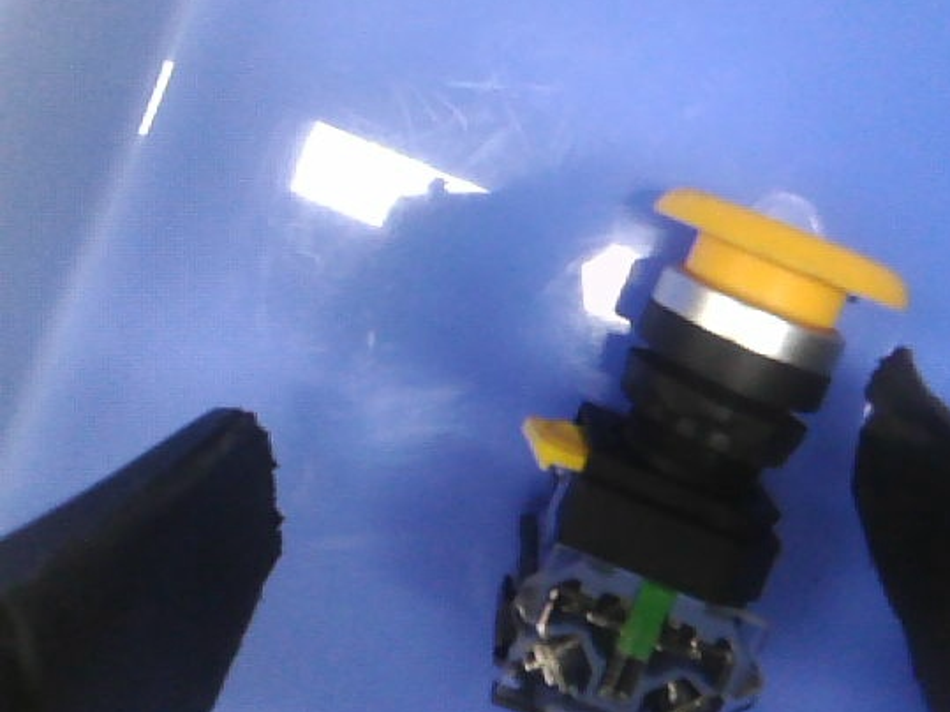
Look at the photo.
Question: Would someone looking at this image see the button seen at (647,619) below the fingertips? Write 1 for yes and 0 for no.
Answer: 1

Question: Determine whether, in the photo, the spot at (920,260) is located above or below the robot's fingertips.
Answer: above

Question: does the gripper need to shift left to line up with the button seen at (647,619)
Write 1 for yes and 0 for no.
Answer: 0

